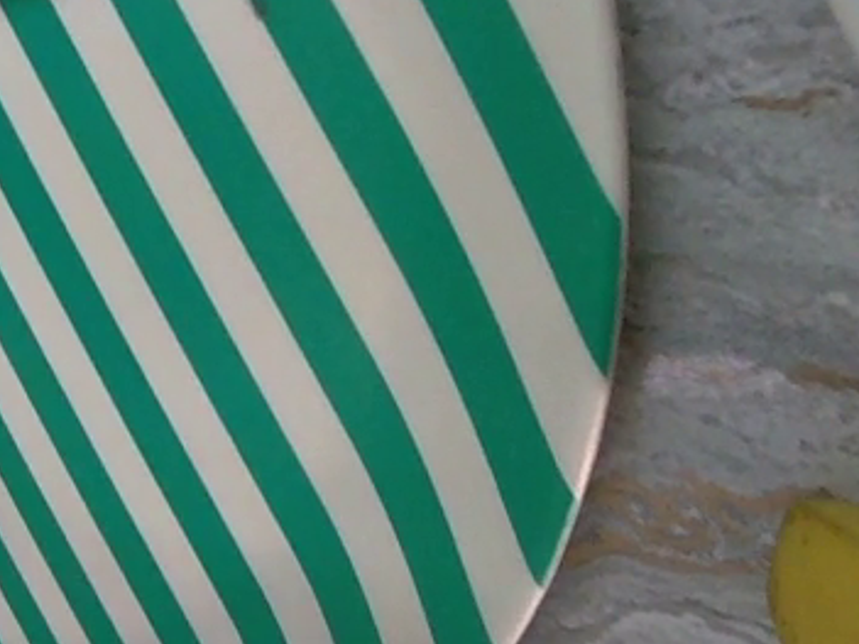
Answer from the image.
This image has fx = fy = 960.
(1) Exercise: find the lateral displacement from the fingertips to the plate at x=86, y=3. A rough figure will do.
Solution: 3 cm left.
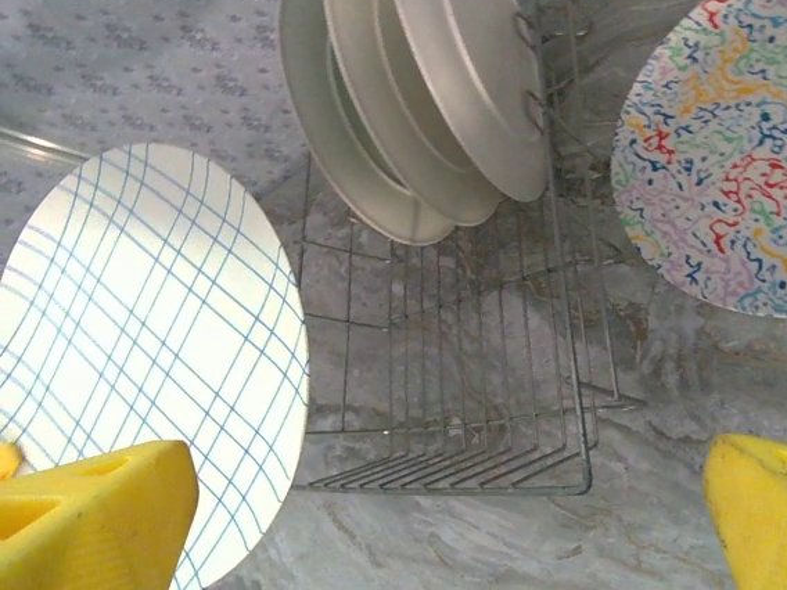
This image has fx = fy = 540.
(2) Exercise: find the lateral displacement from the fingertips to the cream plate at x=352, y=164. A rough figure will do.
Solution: 7 cm left.
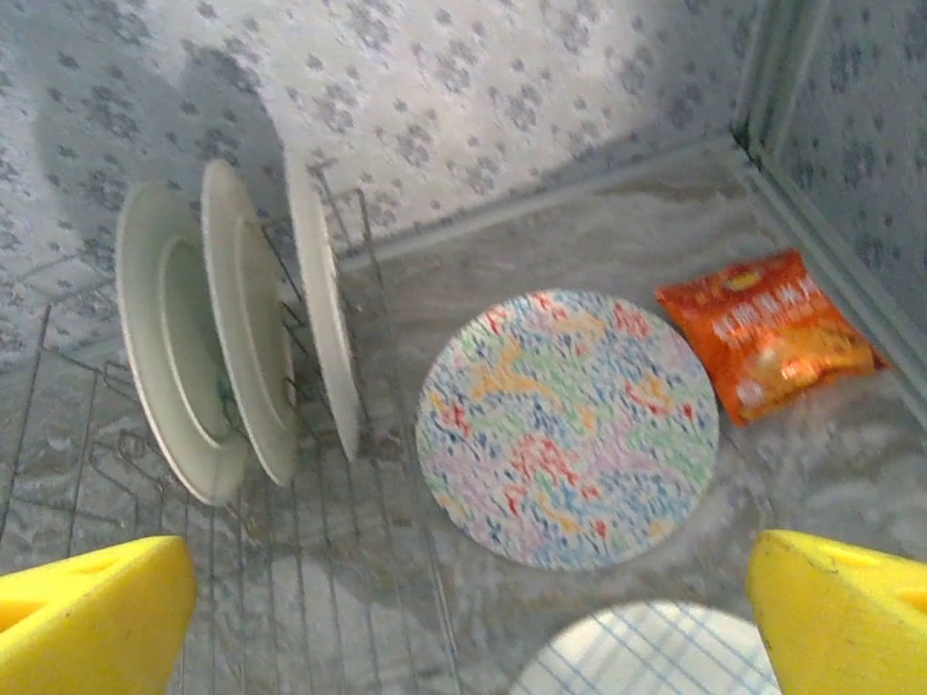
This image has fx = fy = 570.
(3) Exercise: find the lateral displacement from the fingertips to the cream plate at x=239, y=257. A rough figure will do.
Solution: 15 cm left.
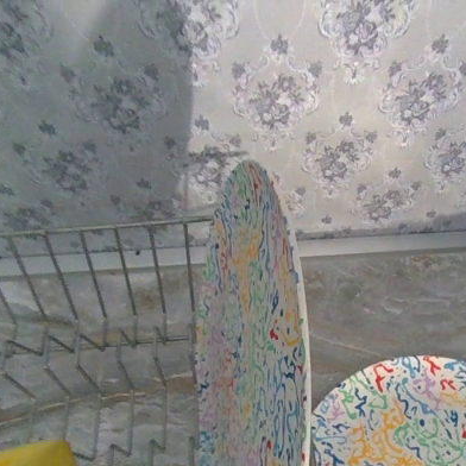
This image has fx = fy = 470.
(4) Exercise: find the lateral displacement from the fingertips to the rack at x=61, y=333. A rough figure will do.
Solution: 22 cm left.
